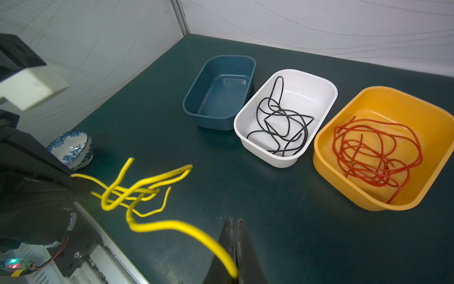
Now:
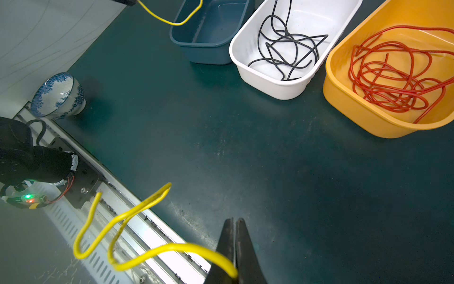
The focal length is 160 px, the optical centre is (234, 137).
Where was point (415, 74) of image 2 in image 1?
[385, 153]
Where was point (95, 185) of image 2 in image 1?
[91, 248]
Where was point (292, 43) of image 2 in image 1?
[285, 117]
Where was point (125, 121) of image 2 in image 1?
[130, 177]
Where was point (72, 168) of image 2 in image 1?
[68, 228]
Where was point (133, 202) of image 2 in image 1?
[128, 270]
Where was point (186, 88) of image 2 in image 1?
[192, 149]
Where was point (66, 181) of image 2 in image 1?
[59, 243]
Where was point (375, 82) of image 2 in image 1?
[355, 157]
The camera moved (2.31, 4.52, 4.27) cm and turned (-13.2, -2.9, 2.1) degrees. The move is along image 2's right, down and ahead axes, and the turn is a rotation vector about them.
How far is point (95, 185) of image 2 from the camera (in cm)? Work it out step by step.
Match in image 1: (91, 248)
Lens distortion: small, but non-square pixels can throw off triangulation
Depth ≈ 32.6 cm
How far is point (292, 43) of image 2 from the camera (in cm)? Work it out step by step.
Match in image 1: (285, 117)
Lens distortion: small, but non-square pixels can throw off triangulation
Depth ≈ 35.3 cm
